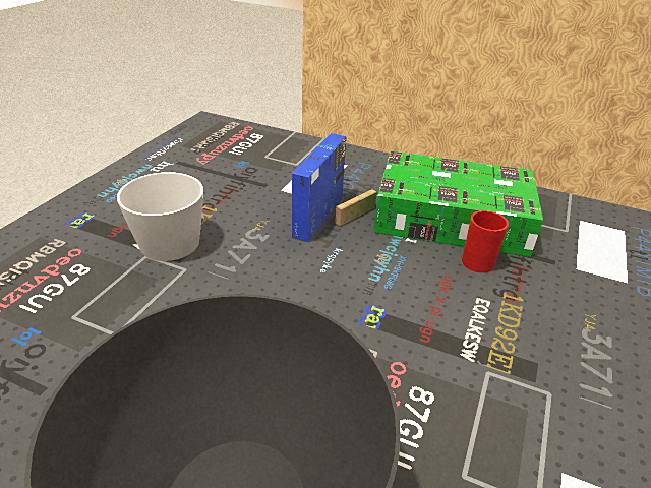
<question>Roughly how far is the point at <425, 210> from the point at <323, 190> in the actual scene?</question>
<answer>9 cm</answer>
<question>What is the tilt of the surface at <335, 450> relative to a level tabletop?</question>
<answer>51 deg</answer>
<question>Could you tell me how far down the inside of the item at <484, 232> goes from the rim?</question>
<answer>4 cm</answer>
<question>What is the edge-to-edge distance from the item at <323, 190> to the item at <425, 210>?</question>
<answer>4 cm</answer>
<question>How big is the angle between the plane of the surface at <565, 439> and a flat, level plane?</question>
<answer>0 deg</answer>
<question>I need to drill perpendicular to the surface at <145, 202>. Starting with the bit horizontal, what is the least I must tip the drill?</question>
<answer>10 deg</answer>
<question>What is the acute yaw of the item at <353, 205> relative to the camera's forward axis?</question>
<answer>45 deg</answer>
